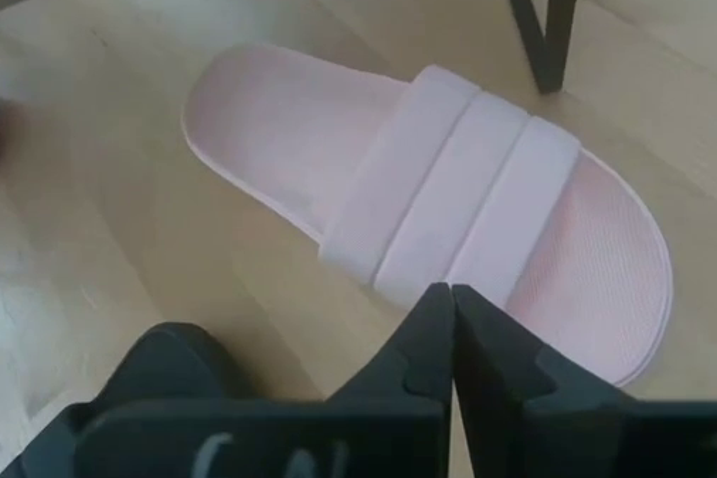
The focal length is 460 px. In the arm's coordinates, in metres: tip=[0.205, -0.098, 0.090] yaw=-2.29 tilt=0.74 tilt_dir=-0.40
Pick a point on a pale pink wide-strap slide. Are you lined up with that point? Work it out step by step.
Pale pink wide-strap slide: at (442, 212)
Going straight down, the gripper lands at: (500, 352)
Gap right in the image ≈ -0.013 m
Gap up in the image ≈ 0.046 m
Image right, in the arm's axes = (cos(yaw), sin(yaw)) = (cos(-2.29), sin(-2.29)) = (-0.659, -0.752)
Image up, in the arm's axes = (-sin(yaw), cos(yaw)) = (0.752, -0.659)
Move = gap right × image right + gap up × image up = -0.013 × (-0.659, -0.752) + 0.046 × (0.752, -0.659) = (0.043, -0.021) m
Goal = tip + move = (0.205, -0.098) + (0.043, -0.021) = (0.248, -0.119) m
Distance to move = √(0.043² + (-0.021)²) = 0.048 m
Lined up (within 0.02 m)? 0.048 ≥ 0.02, so no
